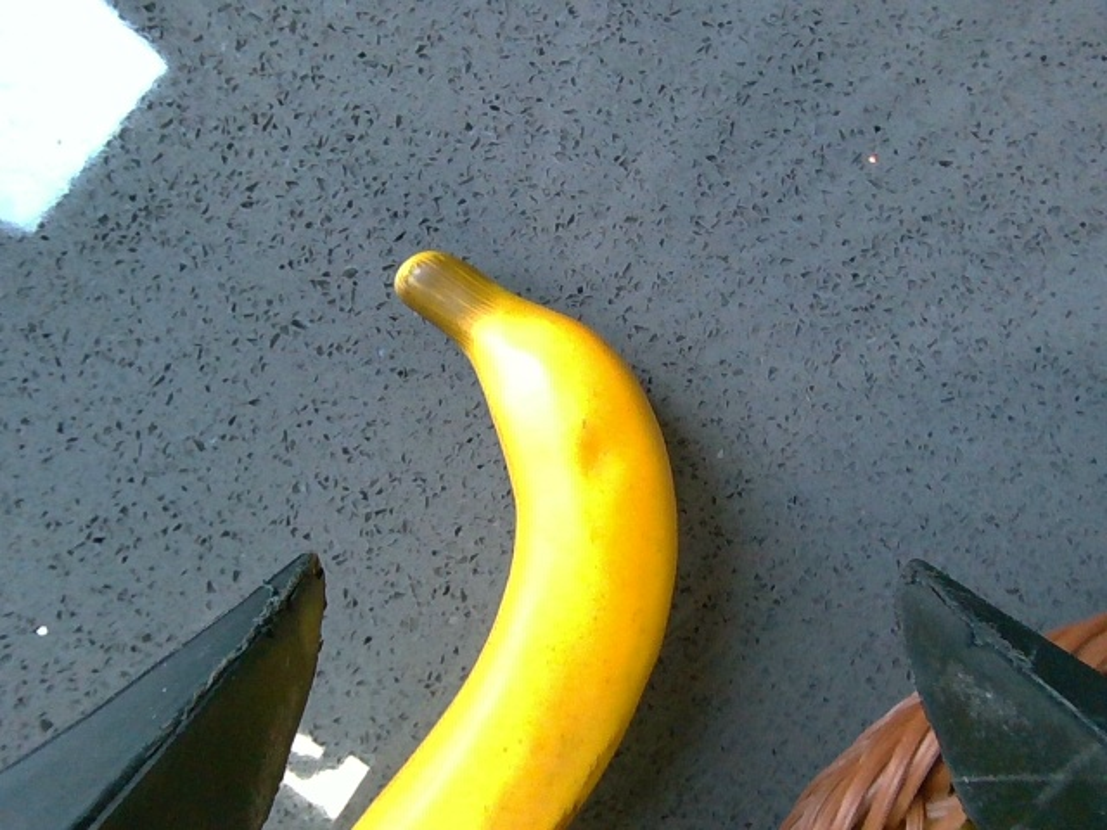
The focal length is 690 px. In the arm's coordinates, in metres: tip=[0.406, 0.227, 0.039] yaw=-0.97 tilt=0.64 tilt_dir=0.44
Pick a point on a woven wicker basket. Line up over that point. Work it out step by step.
Woven wicker basket: pixel (889, 782)
Where the gripper would land: (558, 550)
Offset right in the picture ≈ 0.062 m
Offset up in the picture ≈ -0.041 m
Picture right, in the arm's axes = (cos(yaw), sin(yaw)) = (cos(-0.97), sin(-0.97)) = (0.565, -0.825)
Picture up, in the arm's axes = (-sin(yaw), cos(yaw)) = (0.825, 0.565)
Move = offset right × picture right + offset up × picture up = 0.062 × (0.565, -0.825) + (-0.041) × (0.825, 0.565) = (0.001, -0.074) m
Target = tip + move = (0.406, 0.227) + (0.001, -0.074) = (0.407, 0.153) m
Distance to move = √(0.001² + (-0.074)²) = 0.074 m
Lined up before the move (within 0.02 m)? 0.074 ≥ 0.02, so no
